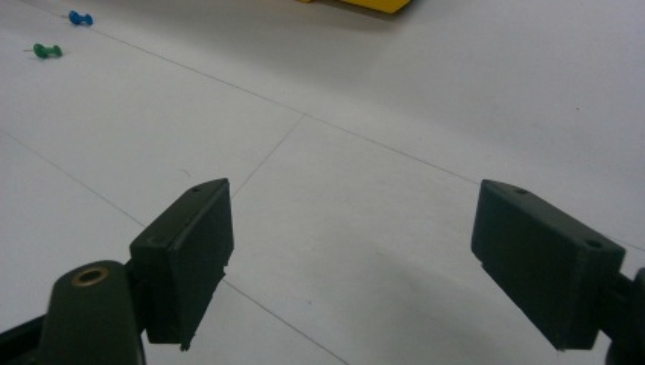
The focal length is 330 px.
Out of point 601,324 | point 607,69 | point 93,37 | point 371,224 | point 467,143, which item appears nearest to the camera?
point 601,324

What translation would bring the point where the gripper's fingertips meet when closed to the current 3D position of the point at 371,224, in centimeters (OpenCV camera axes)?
(1.3, 1.2, 3.1)

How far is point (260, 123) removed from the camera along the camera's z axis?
0.591 ft

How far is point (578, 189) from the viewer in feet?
0.48

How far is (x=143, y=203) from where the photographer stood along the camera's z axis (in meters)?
0.15

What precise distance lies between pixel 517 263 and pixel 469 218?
0.07 m

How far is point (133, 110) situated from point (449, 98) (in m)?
0.18

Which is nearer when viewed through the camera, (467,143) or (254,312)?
(254,312)

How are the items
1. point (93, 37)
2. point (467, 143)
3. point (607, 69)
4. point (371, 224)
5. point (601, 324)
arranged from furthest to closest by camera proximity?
point (93, 37)
point (607, 69)
point (467, 143)
point (371, 224)
point (601, 324)

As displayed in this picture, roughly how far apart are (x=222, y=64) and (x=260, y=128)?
0.211 ft

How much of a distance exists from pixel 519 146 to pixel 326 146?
0.314 feet

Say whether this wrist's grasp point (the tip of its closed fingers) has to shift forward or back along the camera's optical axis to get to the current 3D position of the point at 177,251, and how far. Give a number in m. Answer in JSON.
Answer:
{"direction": "back", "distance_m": 0.048}

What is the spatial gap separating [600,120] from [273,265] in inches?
7.09

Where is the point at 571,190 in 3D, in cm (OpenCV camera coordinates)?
(11.2, 0.4, 14.7)

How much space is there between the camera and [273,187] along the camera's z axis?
157 millimetres

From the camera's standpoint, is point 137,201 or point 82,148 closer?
point 137,201

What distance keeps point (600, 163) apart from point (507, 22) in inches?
4.80

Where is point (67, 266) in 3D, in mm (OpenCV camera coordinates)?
(-108, 36, 139)

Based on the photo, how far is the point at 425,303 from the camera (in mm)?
123

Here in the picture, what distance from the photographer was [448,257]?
0.436ft

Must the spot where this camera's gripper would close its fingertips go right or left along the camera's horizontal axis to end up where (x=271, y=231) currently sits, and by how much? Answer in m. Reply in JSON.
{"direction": "left", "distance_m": 0.031}

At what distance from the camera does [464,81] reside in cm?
19.2

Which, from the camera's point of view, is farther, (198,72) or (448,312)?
(198,72)

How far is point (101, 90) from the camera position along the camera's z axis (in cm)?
20.3

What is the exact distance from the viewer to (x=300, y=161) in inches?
6.47

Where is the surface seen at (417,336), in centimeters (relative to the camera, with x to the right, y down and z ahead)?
(3.4, 5.5, 11.7)

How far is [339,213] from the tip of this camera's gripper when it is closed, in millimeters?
35
